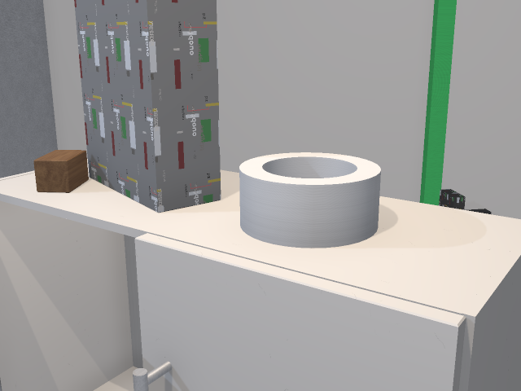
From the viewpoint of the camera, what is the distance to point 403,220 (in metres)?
0.498

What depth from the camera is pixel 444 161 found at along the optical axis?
3.510 m

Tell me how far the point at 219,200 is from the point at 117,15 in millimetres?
187

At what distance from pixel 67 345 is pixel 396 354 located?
515mm

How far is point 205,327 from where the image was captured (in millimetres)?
438

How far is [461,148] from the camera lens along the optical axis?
3464mm

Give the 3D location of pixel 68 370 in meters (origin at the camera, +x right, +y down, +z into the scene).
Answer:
(-0.241, 0.220, 0.749)

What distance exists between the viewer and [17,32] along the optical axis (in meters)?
3.699

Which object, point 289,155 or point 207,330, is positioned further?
point 289,155

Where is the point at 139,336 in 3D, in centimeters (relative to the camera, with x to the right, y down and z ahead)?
(-16.7, 19.5, 82.3)

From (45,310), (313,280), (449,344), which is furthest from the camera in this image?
(45,310)

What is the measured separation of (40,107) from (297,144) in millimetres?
1739

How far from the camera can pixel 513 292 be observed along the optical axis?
419mm

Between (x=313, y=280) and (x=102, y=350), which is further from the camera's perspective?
(x=102, y=350)

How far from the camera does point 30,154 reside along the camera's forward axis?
390.5 cm

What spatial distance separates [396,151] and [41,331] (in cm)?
308.8

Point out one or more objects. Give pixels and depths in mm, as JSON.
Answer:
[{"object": "block", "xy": [61, 171], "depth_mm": 578}]

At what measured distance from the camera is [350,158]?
0.507 meters
